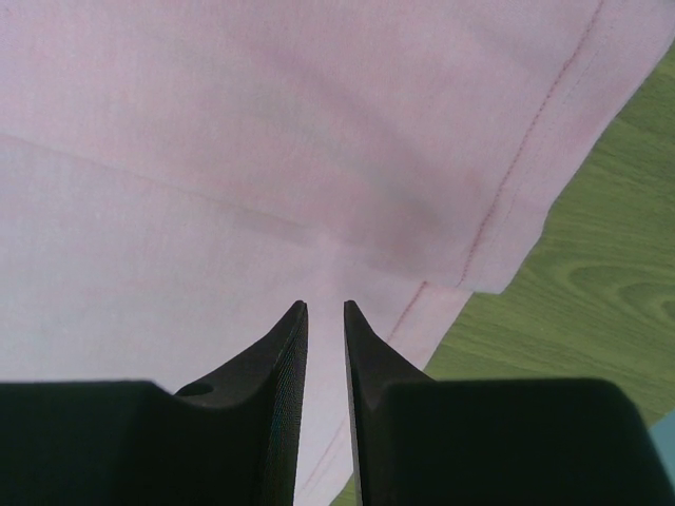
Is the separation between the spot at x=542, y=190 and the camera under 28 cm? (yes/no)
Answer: Yes
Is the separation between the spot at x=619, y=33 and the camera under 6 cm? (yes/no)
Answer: No
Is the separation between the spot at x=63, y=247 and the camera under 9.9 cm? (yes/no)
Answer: No
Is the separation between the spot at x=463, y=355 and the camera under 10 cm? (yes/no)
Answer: No
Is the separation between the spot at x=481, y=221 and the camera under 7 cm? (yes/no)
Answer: No
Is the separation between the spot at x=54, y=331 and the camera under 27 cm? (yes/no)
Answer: Yes
